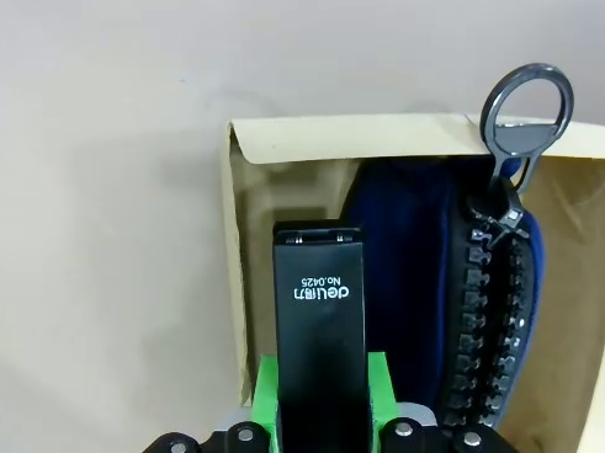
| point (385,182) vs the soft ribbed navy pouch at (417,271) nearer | soft ribbed navy pouch at (417,271) |
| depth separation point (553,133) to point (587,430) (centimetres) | 4.9 |
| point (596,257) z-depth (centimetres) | 20.2 |
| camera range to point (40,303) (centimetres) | 21.8 |
